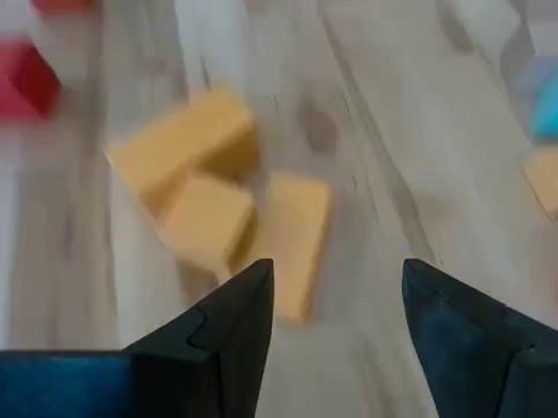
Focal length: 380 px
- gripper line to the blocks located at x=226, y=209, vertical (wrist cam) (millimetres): up by 6
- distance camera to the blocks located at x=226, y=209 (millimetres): 146
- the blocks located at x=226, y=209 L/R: left
